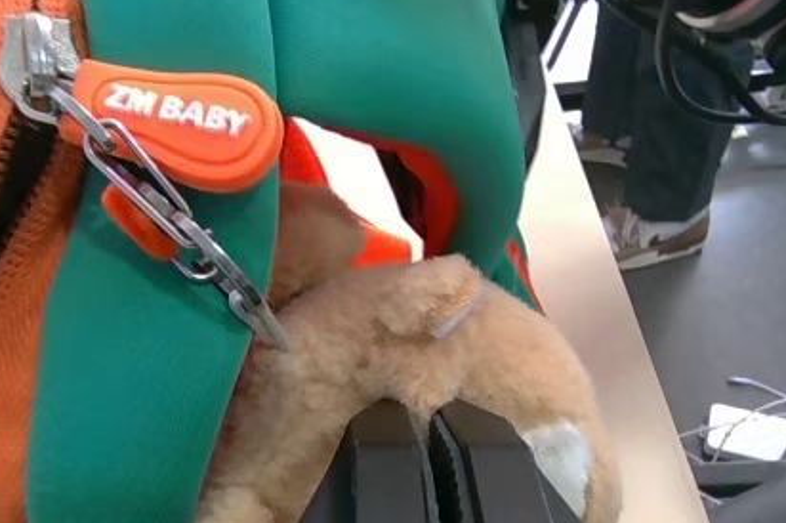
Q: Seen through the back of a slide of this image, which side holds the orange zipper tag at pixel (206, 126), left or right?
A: right
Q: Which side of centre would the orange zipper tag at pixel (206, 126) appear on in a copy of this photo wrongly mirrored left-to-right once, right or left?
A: right
